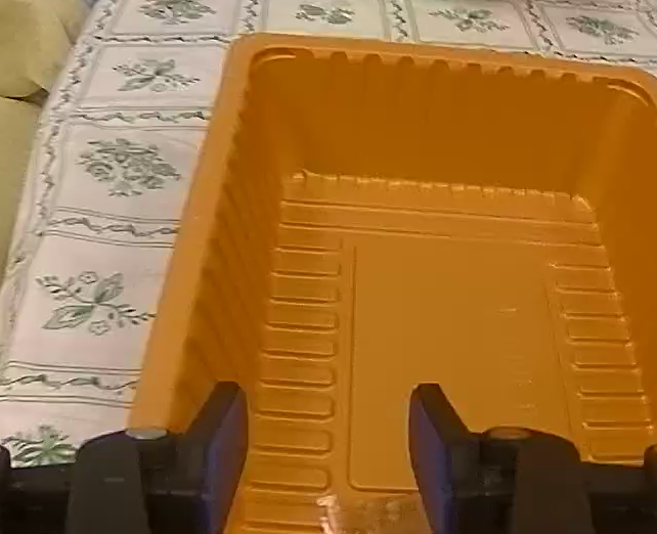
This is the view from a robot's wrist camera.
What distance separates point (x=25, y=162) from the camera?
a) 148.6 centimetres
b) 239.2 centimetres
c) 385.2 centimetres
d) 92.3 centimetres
d

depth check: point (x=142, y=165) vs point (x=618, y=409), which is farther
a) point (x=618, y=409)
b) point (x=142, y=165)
b

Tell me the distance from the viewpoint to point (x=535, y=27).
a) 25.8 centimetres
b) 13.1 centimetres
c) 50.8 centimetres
c

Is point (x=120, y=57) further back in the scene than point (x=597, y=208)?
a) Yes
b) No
a

